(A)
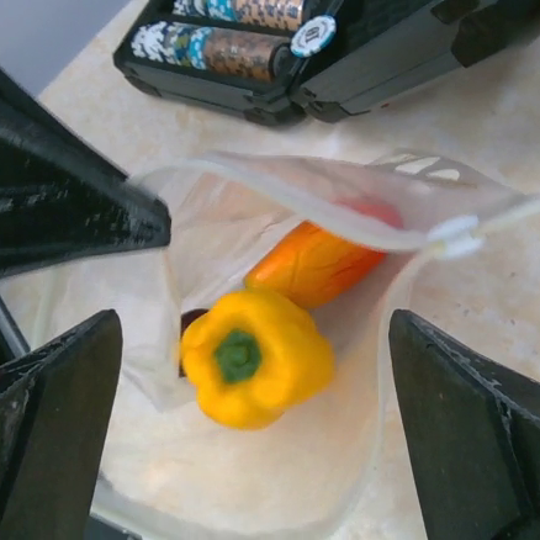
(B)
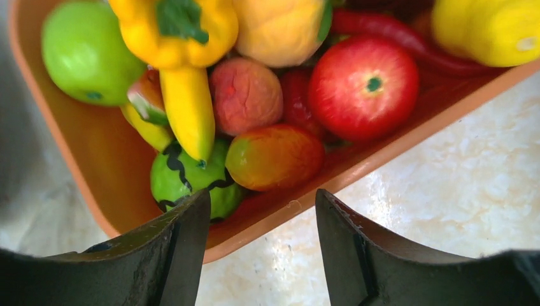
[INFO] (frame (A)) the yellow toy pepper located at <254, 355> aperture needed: 7.1 cm
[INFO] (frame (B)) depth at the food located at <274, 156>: 18.5 cm
